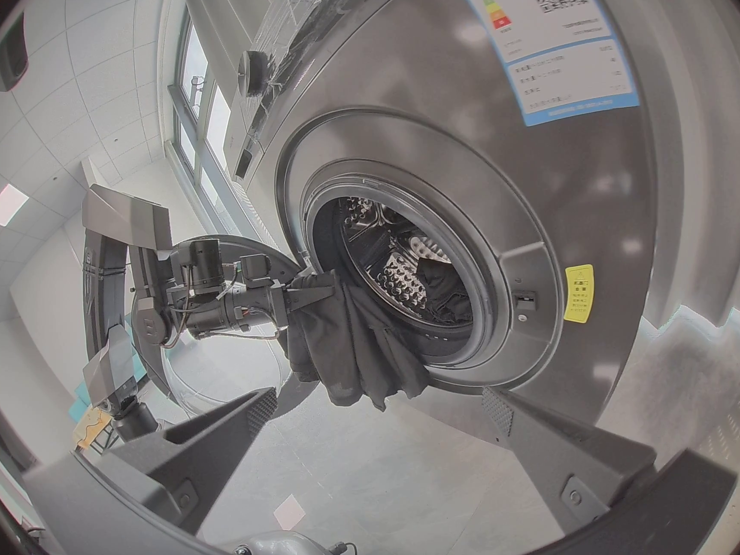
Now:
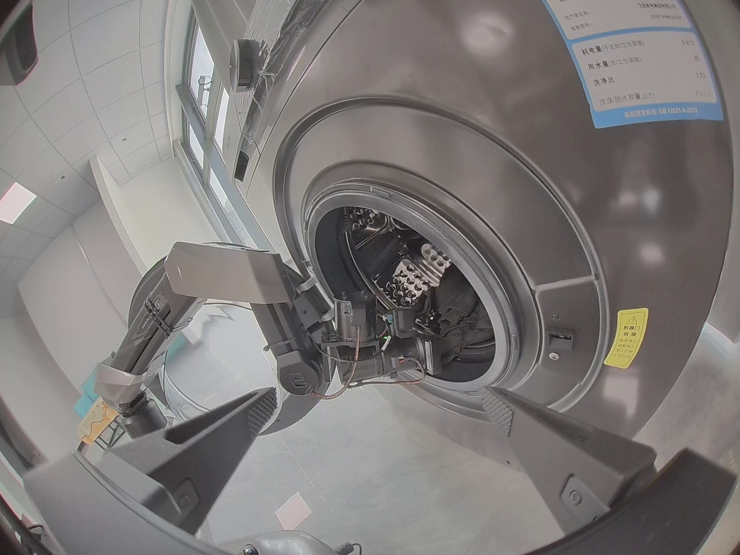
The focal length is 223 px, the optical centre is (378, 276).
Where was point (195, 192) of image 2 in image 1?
[186, 193]
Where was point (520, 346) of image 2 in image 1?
[494, 311]
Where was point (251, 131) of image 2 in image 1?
[256, 132]
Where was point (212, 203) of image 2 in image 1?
[203, 202]
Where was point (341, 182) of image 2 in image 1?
[338, 176]
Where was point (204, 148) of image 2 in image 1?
[196, 148]
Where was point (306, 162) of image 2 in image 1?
[305, 162]
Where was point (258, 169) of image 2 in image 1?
[260, 167]
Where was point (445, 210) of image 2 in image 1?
[423, 196]
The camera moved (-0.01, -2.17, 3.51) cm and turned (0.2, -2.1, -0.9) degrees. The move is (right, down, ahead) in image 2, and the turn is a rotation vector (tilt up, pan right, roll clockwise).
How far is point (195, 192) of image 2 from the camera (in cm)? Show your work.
Match in image 1: (186, 193)
Lens distortion: too large to triangulate
Depth ~ 281.3 cm
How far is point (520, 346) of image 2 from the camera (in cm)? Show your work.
Match in image 1: (494, 311)
Lens distortion: too large to triangulate
Depth ~ 16.5 cm
